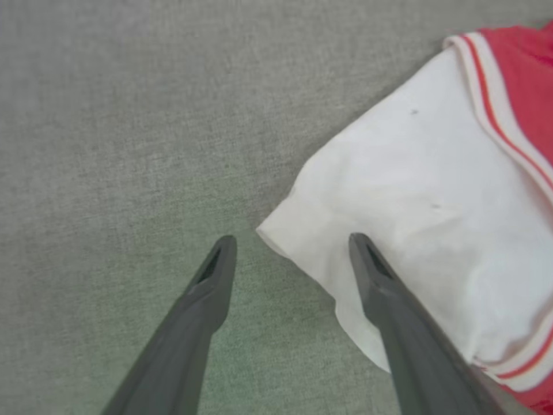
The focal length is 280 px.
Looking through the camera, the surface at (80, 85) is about 137 mm away.
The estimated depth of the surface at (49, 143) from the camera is 134 mm.
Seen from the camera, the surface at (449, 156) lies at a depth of 124 mm.
